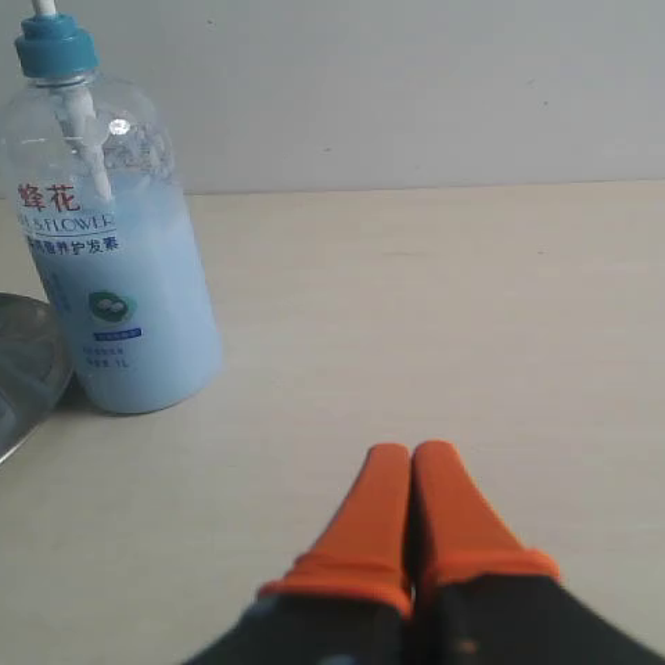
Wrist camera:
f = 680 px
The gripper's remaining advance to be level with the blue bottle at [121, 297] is 25.0 centimeters.
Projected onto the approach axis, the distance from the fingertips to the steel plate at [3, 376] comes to 30.7 centimeters.
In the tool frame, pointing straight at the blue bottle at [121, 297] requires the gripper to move down.
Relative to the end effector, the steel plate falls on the left.
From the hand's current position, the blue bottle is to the left.
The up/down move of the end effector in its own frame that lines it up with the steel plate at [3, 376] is 12.4 centimeters down.
